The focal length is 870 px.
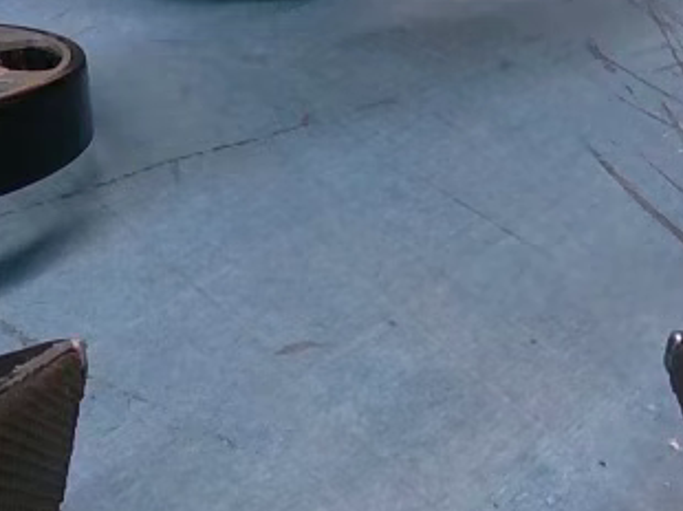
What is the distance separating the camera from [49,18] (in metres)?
0.25

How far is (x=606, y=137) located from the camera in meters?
0.23

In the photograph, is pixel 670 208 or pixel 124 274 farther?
pixel 670 208

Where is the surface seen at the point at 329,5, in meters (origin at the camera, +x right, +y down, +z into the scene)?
(-0.004, -0.076, 0.264)

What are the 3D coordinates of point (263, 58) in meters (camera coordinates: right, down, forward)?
(-0.022, -0.055, 0.241)

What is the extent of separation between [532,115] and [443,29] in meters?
0.04

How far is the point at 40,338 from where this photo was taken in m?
0.17

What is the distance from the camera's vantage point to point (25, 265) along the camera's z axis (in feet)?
0.59

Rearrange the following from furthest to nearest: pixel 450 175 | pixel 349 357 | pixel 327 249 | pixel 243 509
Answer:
1. pixel 450 175
2. pixel 327 249
3. pixel 349 357
4. pixel 243 509

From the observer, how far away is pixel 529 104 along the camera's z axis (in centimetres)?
23.4

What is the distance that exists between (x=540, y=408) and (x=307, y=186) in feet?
0.25

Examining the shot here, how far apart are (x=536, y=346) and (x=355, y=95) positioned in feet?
0.30

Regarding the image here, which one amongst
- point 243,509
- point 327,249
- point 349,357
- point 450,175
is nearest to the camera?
point 243,509

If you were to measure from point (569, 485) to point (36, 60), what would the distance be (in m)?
0.14

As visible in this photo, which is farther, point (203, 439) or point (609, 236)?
point (609, 236)

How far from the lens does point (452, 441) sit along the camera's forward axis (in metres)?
0.16

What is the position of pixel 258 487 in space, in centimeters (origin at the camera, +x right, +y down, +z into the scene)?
(-1.4, 4.0, 14.8)

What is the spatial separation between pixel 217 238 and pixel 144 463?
57 mm

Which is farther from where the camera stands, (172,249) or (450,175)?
(450,175)

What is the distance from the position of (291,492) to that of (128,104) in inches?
4.59

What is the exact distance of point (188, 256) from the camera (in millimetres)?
185

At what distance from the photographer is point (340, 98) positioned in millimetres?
231

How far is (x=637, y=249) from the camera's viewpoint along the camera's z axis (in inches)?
7.75
